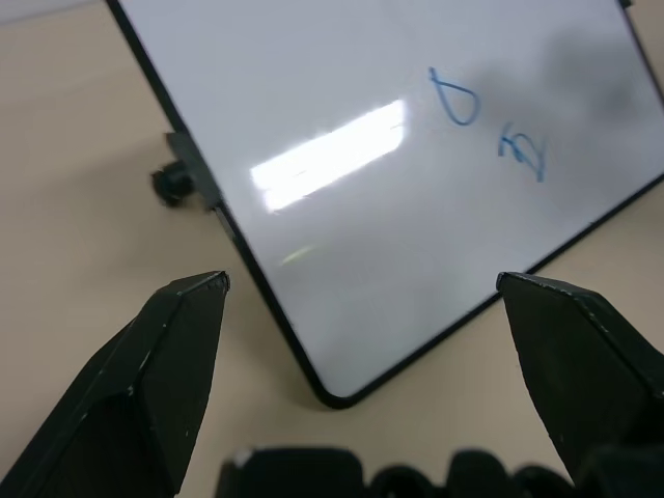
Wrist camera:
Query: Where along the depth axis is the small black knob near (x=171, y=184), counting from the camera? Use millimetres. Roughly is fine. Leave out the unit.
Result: 156
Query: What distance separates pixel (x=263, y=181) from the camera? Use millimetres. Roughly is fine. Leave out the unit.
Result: 168
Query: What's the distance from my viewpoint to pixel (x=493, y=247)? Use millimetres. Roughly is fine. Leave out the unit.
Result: 202
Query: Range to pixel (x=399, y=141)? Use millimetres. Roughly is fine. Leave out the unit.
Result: 191
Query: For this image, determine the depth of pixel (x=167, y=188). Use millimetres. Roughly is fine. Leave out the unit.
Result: 156
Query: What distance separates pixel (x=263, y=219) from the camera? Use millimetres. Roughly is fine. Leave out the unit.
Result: 166
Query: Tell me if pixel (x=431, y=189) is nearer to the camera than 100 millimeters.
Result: No
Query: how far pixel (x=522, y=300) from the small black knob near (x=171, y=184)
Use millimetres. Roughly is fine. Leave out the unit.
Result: 127
